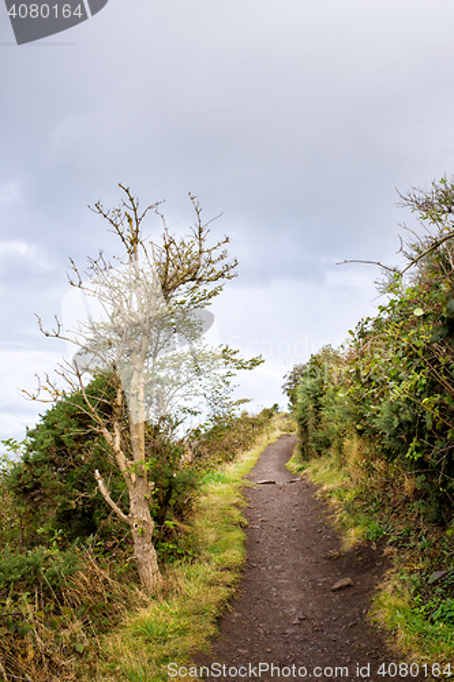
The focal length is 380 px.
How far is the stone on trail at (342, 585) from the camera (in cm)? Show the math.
Endpoints: (331, 589), (353, 582)
Actual span ≈ 33.5 cm
Apparent span = √((353 − 331)² + (589 − 582)²) = 23 px
Depth = focal length × actual span / apparent span = 380 × 33.5 / 23 = 553.5 cm
